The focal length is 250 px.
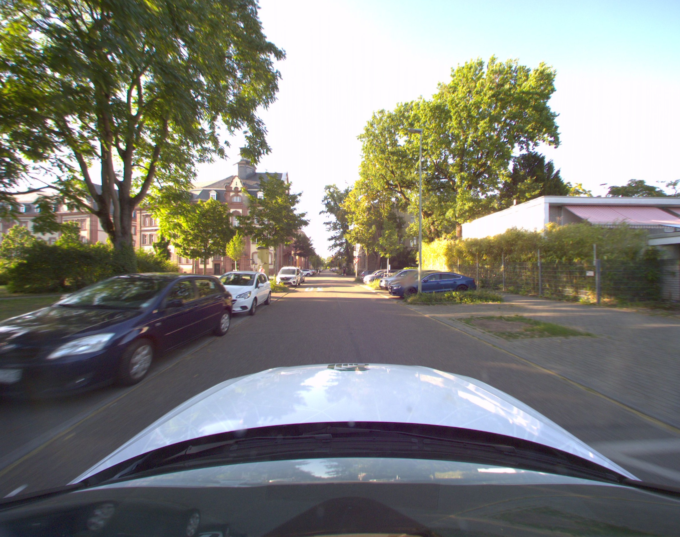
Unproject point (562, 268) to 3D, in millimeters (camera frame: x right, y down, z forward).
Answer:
(9721, 80, 11388)

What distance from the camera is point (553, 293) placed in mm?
11852

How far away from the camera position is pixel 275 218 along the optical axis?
56.6 ft

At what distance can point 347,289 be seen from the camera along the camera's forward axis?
20102 millimetres

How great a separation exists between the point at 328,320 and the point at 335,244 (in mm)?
52322

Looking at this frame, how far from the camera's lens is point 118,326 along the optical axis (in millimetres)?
3315

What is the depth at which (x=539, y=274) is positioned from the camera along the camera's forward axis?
12334mm

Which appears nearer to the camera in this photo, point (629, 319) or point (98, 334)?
point (98, 334)

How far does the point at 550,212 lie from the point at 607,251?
26.9 feet

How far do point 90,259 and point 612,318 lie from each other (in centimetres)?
2242

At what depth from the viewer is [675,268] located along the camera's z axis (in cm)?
939

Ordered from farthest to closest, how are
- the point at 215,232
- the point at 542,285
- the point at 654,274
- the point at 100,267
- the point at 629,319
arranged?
the point at 215,232, the point at 100,267, the point at 542,285, the point at 654,274, the point at 629,319

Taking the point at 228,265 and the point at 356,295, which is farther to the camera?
the point at 228,265

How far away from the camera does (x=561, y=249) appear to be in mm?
11288

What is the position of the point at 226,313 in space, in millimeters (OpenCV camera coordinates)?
(-2851, 1099, 6133)

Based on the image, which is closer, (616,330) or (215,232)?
(616,330)

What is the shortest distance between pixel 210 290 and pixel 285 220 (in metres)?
13.8

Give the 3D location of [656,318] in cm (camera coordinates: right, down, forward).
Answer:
(889, 144, 726)

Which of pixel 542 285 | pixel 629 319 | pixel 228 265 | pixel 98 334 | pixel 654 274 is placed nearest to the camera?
pixel 98 334

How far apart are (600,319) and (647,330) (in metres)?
1.33

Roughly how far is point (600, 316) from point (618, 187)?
39.0 meters

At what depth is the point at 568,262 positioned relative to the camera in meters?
11.0

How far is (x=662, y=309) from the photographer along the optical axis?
8.49m
